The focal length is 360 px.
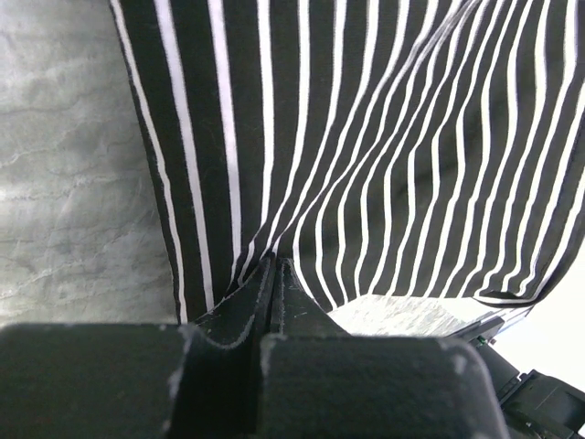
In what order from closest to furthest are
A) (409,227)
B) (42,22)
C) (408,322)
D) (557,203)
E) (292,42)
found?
(42,22) < (292,42) < (409,227) < (557,203) < (408,322)

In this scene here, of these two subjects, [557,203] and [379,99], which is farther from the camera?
[557,203]

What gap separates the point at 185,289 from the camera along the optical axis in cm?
13.1

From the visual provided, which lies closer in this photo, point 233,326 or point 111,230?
point 233,326

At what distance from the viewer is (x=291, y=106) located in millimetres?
110

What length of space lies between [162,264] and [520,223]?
0.631ft

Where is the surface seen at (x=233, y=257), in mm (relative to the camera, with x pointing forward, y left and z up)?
(130, 21, -13)

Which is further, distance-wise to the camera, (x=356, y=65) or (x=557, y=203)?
(x=557, y=203)

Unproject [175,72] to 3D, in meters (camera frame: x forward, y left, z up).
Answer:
(0.088, 0.029, 0.037)

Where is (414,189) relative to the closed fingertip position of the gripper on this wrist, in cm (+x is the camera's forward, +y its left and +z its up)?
(1.3, -6.2, 3.2)

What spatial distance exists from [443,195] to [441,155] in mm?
22

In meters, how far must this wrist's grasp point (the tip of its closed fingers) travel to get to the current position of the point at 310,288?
0.03

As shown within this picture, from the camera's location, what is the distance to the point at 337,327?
8.1 centimetres

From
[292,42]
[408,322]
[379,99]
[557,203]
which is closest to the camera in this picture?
[292,42]

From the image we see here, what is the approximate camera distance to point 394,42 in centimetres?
11.3

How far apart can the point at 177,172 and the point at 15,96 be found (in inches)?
1.59

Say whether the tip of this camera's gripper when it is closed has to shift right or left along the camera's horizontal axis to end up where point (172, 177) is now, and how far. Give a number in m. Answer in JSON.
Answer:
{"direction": "left", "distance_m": 0.029}

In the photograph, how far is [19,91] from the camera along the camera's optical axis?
0.08m

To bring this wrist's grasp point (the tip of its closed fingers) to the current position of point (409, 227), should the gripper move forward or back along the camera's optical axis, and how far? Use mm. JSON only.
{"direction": "forward", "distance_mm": 25}

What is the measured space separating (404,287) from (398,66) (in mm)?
128

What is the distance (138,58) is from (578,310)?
0.78m

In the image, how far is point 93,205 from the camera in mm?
99

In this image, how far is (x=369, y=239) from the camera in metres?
0.17

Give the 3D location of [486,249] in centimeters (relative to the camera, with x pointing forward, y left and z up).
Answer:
(20.5, -11.3, -1.6)

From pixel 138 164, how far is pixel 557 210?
219 millimetres

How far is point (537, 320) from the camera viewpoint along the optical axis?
0.67 m

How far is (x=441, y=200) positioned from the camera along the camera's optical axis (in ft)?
0.57
